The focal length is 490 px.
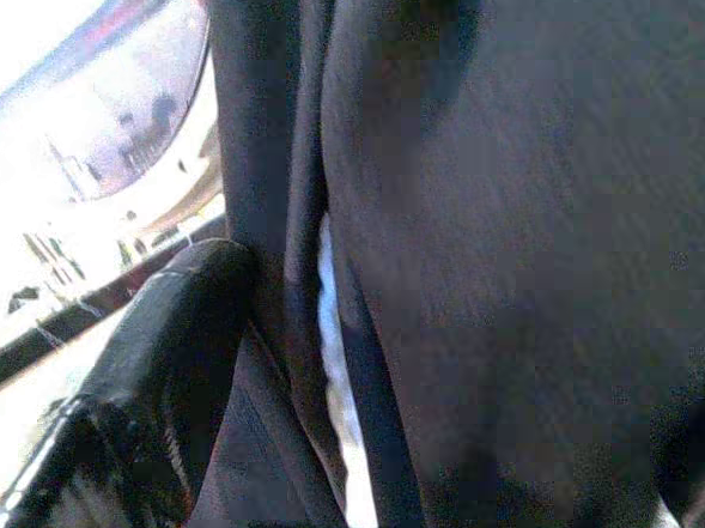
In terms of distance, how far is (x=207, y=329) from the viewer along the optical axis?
7.1cm

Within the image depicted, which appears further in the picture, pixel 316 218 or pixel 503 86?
pixel 316 218

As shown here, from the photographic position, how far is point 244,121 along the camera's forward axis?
0.285 ft

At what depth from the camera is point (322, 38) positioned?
0.069m

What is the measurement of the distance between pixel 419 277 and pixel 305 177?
0.027 metres

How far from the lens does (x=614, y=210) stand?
0.182 ft

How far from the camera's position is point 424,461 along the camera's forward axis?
78 millimetres

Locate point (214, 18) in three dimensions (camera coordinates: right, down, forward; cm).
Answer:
(-2.4, -4.3, 8.4)

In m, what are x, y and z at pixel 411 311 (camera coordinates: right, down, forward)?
(0.008, 0.007, 0.068)

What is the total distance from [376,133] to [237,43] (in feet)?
0.116

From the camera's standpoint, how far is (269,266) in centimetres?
9.3

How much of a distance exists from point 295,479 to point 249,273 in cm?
5.3

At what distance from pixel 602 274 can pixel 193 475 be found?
0.059 meters

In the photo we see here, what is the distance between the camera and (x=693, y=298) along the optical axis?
55mm

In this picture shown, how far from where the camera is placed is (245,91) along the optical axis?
3.32 inches

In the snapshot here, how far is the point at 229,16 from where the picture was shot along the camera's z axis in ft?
0.269

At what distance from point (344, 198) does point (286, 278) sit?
0.024 m

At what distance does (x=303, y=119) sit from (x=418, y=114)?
2.2 centimetres

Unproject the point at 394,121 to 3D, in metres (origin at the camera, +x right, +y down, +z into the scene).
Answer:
(0.005, -0.019, 0.063)
